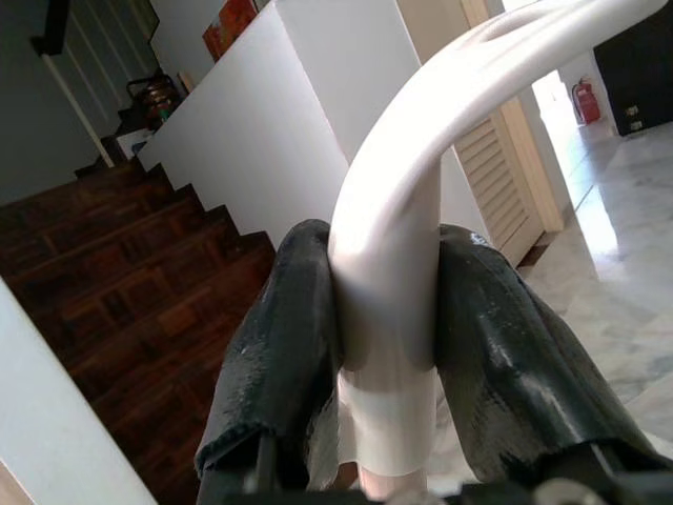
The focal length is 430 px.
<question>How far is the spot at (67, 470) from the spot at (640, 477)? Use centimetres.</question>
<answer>98.3 centimetres</answer>
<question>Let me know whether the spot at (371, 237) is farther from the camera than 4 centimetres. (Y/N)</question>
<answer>Y</answer>
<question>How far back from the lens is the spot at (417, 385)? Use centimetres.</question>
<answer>9.0 centimetres</answer>
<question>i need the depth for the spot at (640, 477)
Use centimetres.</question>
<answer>6.9 centimetres</answer>
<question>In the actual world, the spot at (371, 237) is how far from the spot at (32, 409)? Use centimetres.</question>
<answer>94.3 centimetres</answer>
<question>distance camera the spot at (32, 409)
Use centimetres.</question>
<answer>76.9 centimetres</answer>
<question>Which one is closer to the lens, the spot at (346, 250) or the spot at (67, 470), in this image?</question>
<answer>the spot at (346, 250)</answer>
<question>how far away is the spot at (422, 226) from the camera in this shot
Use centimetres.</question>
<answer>7.1 centimetres</answer>
